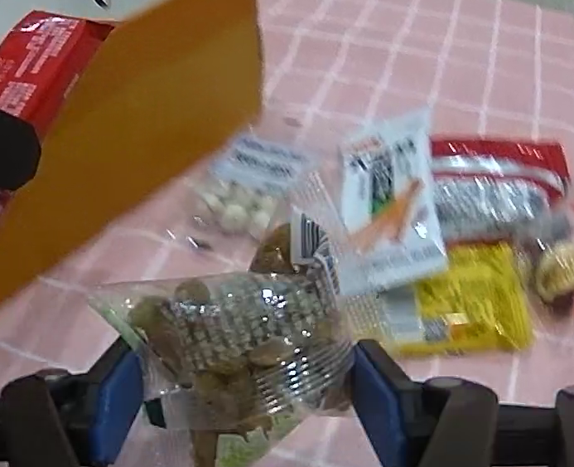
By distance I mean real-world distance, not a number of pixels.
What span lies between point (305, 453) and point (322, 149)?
19.9 centimetres

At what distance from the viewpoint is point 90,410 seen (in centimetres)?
9.4

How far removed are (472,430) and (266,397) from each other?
2.16 inches

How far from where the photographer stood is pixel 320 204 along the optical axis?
0.35m

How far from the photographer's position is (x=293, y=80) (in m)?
0.44

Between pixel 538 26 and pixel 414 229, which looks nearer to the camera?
pixel 414 229

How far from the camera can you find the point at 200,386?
12.7 centimetres

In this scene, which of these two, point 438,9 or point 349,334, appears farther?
point 438,9

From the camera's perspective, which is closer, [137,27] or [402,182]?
[137,27]

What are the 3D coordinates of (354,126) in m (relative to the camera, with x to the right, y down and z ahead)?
(0.045, -0.071, 0.402)

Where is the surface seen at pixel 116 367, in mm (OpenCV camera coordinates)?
(-32, 25, 111)

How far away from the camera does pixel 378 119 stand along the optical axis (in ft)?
1.33

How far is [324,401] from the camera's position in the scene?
0.13 meters

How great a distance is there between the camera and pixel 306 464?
0.25m

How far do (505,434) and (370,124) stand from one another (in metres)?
0.33

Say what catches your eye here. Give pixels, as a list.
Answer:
- clear snack bag [240,338]

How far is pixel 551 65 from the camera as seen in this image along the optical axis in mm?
453

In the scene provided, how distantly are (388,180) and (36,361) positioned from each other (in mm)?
210
